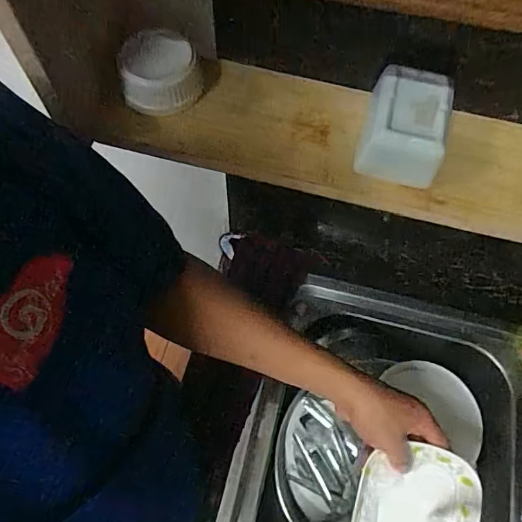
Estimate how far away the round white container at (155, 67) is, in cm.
35.7
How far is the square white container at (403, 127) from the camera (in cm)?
34.4
